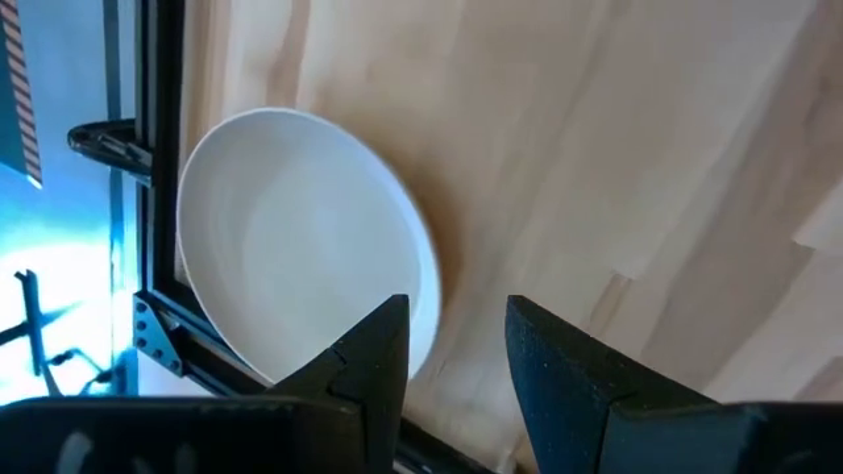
How far across, left or right, is the cream plate at (303, 250) from the jaws? Use cm.
Answer: left: 9.5 centimeters
Compute the distance along the gripper's forward axis from the finger tips to the cream plate at (303, 250). Use cm.
Answer: 18.2 centimeters
